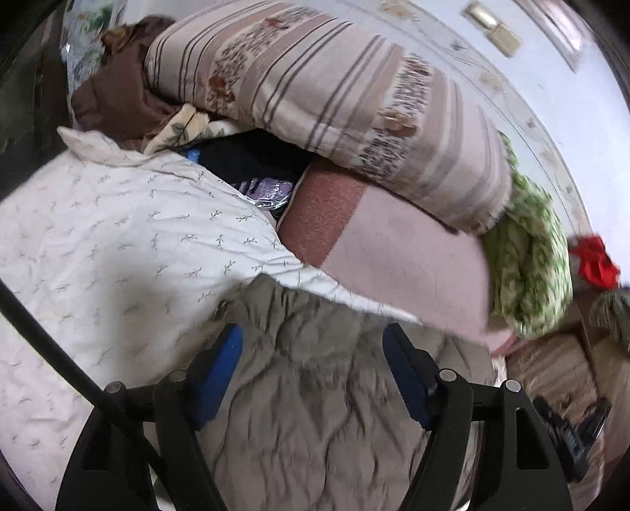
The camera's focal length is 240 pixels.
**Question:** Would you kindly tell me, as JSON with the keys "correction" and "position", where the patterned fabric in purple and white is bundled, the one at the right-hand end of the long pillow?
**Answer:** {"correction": "The bundled patterned fabric there is green and white, not purple and white", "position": "beside the right-hand end of the long pillow and the pink cushion-like item"}

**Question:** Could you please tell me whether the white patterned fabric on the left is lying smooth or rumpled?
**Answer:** It is rumpled, with creases and folds across it.

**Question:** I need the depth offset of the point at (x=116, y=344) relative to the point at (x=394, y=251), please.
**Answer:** -225 millimetres.

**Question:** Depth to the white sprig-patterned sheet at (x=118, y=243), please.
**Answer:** 269 millimetres.

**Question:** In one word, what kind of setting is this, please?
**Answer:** Bedroom

